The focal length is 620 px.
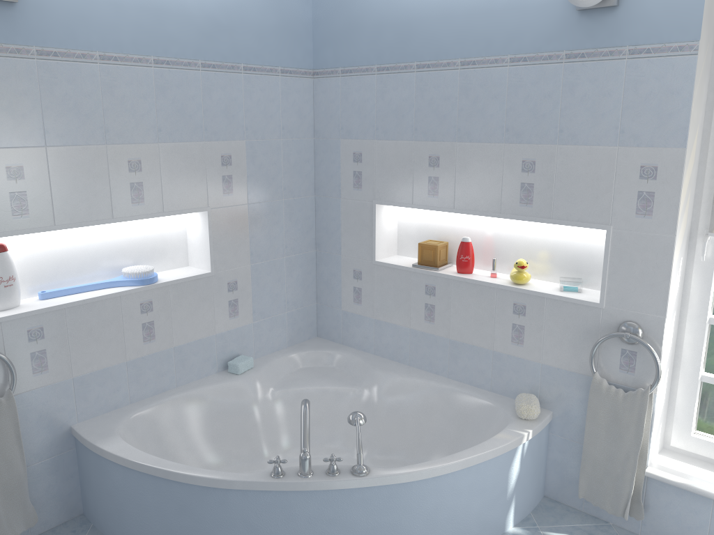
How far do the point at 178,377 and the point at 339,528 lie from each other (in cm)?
121

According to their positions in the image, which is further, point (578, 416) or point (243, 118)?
point (243, 118)

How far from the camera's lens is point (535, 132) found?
2701mm

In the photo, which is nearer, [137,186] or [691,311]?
[691,311]

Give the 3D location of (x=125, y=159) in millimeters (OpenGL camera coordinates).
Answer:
(-1027, 482, -2748)

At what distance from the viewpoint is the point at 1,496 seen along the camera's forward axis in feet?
8.18

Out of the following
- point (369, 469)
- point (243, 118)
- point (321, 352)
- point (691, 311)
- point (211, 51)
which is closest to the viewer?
point (369, 469)

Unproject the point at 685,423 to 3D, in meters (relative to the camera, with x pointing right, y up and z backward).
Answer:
(1.42, -0.67, -2.68)

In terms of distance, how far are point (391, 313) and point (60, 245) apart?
170 cm

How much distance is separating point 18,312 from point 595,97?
2.50 metres

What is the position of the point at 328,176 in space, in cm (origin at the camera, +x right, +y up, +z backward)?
(-16, 53, -357)

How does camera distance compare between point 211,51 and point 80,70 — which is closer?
point 80,70

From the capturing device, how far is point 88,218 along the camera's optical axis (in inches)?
105

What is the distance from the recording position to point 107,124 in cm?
266

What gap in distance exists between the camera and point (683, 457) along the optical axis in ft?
8.87

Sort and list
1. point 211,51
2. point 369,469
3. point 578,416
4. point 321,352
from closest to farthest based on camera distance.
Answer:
point 369,469, point 578,416, point 211,51, point 321,352

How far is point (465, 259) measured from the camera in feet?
10.2

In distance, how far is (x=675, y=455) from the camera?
271 cm

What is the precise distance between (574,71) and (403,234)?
1321 mm

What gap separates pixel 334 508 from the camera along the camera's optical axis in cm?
237

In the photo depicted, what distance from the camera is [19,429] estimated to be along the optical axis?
2.51 m

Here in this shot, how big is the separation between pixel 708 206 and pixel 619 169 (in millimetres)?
380

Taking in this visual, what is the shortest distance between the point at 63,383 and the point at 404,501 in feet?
5.07
